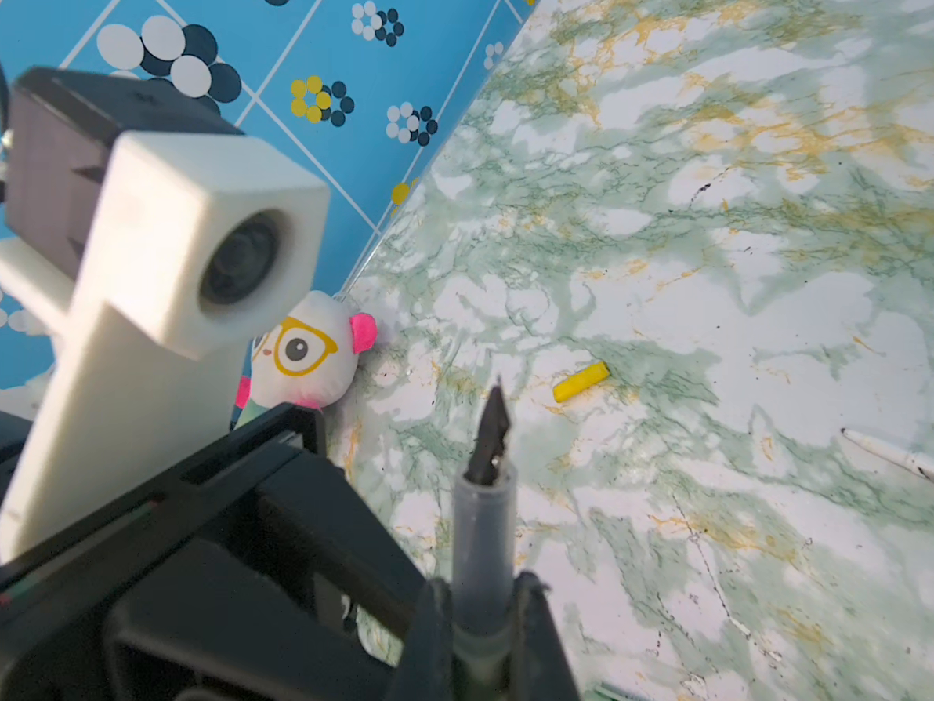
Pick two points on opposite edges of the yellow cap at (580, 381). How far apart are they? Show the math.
True size ≈ 4.1 cm
Edge pixels: (554, 396), (608, 367)
Size in pixels = √((608 − 554)² + (396 − 367)²) = 61 px
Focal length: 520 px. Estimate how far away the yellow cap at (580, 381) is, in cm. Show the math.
Depth = focal length × true size / size in pixels = 520 × 4.1 / 61 = 35.0 cm
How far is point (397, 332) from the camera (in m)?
0.513
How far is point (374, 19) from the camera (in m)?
0.571
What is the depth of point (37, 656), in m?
0.080
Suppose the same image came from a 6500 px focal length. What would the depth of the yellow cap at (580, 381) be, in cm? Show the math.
Depth = focal length × true size / size in pixels = 6500 × 4.1 / 61 = 436.9 cm
